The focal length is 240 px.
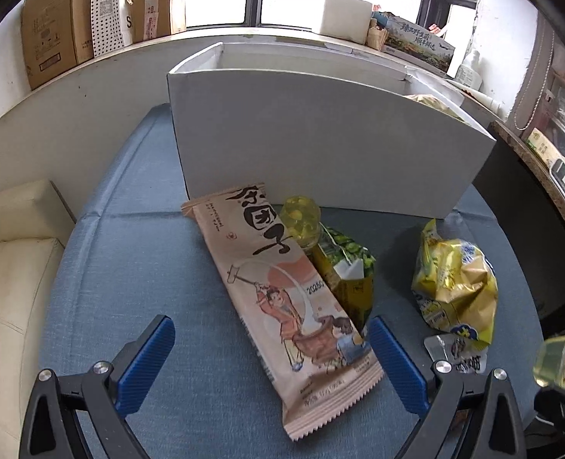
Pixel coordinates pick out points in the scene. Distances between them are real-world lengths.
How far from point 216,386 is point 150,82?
0.479 m

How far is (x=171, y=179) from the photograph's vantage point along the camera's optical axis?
0.733 feet

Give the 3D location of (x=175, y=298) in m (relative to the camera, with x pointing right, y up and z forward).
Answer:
(-0.075, -0.047, 0.148)

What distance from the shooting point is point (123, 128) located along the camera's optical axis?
0.386m

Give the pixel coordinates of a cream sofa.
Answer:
(9, 270)

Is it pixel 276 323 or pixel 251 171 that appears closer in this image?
pixel 276 323

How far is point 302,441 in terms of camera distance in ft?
0.320

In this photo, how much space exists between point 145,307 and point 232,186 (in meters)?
0.118

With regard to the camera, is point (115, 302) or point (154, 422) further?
point (115, 302)

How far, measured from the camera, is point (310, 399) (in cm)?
10.4

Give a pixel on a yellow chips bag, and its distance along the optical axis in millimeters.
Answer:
(454, 286), 129 millimeters

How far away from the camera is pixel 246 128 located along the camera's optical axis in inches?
6.01

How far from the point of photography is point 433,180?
0.191m

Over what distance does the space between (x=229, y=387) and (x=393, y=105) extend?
0.215 meters

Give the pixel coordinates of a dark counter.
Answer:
[539, 167]

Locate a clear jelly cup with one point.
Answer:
(301, 221)

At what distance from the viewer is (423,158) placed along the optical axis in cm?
17.3

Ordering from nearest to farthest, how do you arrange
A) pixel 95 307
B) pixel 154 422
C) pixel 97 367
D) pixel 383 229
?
pixel 97 367 → pixel 154 422 → pixel 95 307 → pixel 383 229

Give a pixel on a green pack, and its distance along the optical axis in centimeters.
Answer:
(345, 274), 13.2 centimeters

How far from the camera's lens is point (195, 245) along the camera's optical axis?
17.7 centimetres

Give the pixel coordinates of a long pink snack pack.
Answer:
(274,301)

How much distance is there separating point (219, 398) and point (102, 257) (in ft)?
0.486

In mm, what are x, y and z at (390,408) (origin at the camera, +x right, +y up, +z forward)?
(75, -118, 113)
